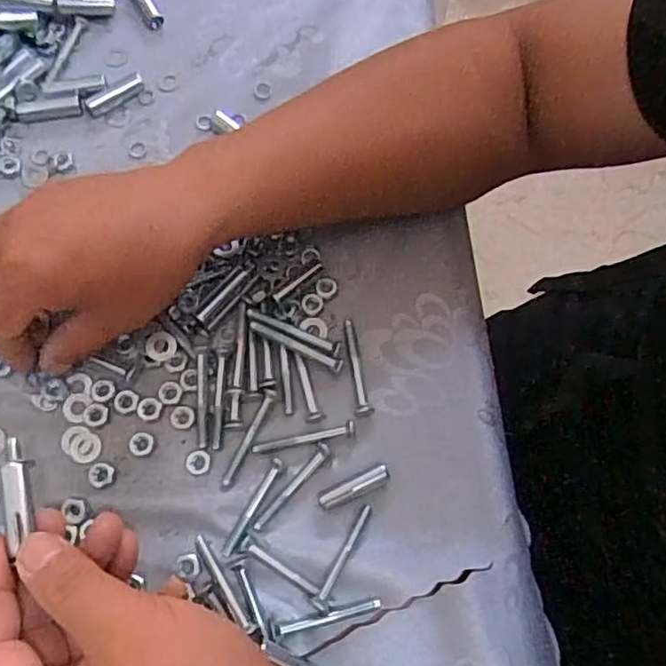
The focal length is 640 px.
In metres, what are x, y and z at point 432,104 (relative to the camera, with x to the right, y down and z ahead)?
(0.054, -0.125, 0.351)

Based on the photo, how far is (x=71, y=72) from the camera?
42.4cm

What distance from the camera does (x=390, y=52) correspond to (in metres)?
0.361

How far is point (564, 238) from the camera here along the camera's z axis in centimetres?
123.9

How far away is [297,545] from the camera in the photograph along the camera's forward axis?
1.094 ft

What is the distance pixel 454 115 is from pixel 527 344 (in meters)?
0.268

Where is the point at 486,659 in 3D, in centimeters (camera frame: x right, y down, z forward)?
(7.5, 16.1, 31.7)

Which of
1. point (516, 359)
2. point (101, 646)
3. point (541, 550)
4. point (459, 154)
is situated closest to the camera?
point (101, 646)

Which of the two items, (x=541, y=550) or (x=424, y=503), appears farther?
(x=541, y=550)

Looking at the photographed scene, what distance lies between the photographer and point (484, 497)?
13.65 inches

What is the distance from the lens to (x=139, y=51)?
1.435ft

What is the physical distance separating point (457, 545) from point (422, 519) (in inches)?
0.88

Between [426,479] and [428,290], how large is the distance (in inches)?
4.38

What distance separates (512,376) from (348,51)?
295 millimetres

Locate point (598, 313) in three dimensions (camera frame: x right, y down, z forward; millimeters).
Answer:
(227, -17, 553)

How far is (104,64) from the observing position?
1.410 ft

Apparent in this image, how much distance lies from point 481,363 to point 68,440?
23.6cm

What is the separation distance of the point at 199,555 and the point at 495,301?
3.271 ft

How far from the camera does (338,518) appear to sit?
0.340 meters

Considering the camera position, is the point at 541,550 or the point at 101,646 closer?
the point at 101,646

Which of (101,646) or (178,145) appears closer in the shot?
(101,646)

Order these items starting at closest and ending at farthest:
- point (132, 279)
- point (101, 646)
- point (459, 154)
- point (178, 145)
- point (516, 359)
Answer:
point (101, 646) < point (132, 279) < point (459, 154) < point (178, 145) < point (516, 359)

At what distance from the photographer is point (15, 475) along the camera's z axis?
0.892 feet
